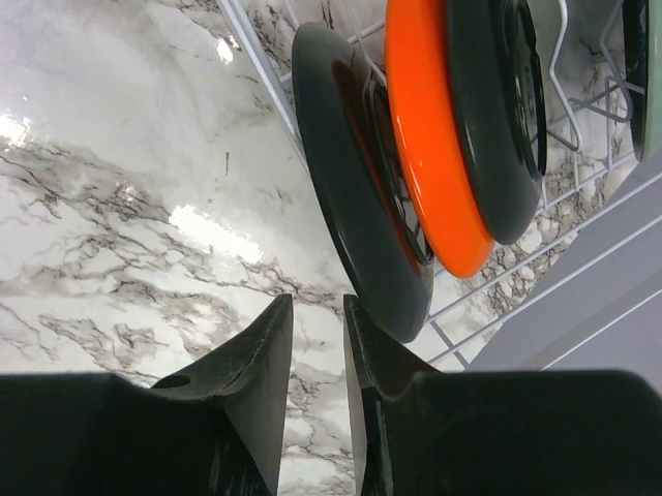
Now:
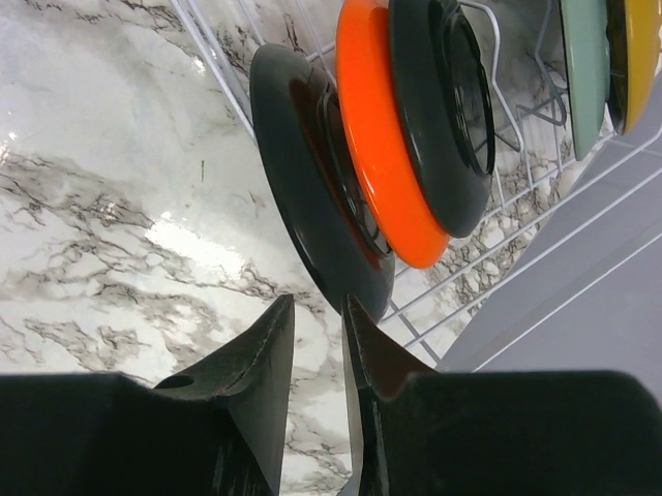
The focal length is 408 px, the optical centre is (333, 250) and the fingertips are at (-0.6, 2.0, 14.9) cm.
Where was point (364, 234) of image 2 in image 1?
[408, 234]
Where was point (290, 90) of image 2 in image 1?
[333, 73]
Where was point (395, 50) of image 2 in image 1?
[454, 33]
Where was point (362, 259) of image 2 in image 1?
[404, 262]
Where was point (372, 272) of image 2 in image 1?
[412, 276]
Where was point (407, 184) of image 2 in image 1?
[456, 183]
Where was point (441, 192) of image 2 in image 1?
[494, 196]
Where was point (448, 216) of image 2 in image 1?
[498, 220]
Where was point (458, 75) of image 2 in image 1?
[519, 64]
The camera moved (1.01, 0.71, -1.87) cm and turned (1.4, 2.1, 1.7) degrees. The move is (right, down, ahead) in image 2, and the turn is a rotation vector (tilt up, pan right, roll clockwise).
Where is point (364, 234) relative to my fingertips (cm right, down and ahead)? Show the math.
Same point in image 1: (408, 234)
Lens distortion: small
Corrected for the turn = (408, 234) rotated by (-1.4, -2.1, -1.7) degrees = (392, 242)
Disparity in x = 392 - 364 = 28 px
Pixels from centre = 392 - 333 = 59 px
Depth = (focal length * move right - pixels from centre * move ahead) / disparity = (408 * 1.01 - 59 * (-1.87)) / 28 = (412.08 - (-110.33)) / 28 = 522.41 / 28 = 18.7 cm
Right of the camera = (x - centre x) * depth / focal length = (364 - 333) * 18.7 / 408 = 1.4 cm
Down from the camera = (y - centre y) * depth / focal length = (234 - 250) * 18.7 / 408 = -0.7 cm
Offset = (right, down, depth) - fingertips = (1.4, -0.7, 18.7) - (-0.6, 2.0, 14.9) = (2.0, -2.7, 3.8) cm
Between the fingers? no
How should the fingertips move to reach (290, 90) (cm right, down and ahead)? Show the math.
Same point in image 1: (333, 73)
Lens distortion: small
Corrected for the turn = (333, 73) rotated by (-1.4, -2.1, -1.7) degrees = (313, 85)
Disparity in x = 313 - 290 = 23 px
Pixels from centre = 313 - 333 = -20 px
Depth = (focal length * move right - pixels from centre * move ahead) / disparity = (408 * 1.01 - (-20) * (-1.87)) / 23 = (412.08 - 37.4) / 23 = 374.68 / 23 = 16.3 cm
Right of the camera = (x - centre x) * depth / focal length = (290 - 333) * 16.3 / 408 = -1.7 cm
Down from the camera = (y - centre y) * depth / focal length = (90 - 250) * 16.3 / 408 = -6.4 cm
Offset = (right, down, depth) - fingertips = (-1.7, -6.4, 16.3) - (-0.6, 2.0, 14.9) = (-1.1, -8.4, 1.4) cm
Between the fingers? no
